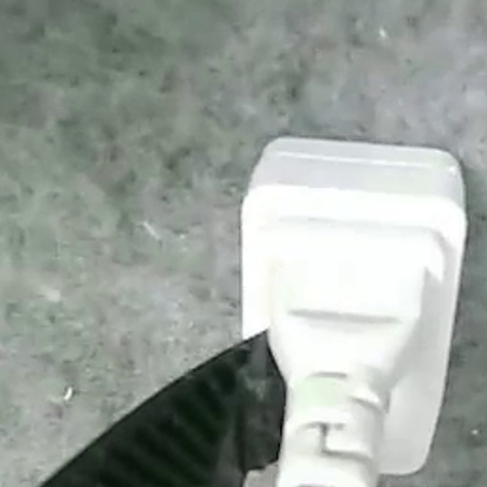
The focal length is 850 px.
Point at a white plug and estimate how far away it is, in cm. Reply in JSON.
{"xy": [352, 226], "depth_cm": 11.0}
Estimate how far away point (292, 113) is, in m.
0.12
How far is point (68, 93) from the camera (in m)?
0.12
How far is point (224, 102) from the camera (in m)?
0.12
